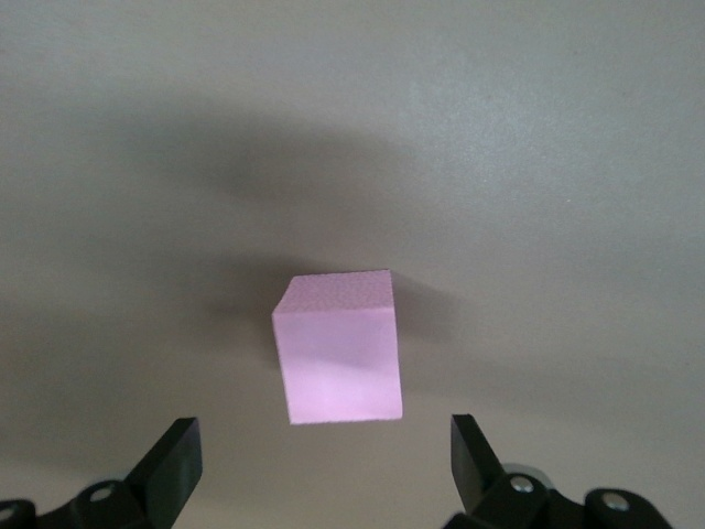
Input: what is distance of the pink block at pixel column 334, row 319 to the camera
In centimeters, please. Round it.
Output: I'd say 21cm.
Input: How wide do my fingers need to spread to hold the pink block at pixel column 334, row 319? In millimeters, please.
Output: About 59mm, judging by the image.
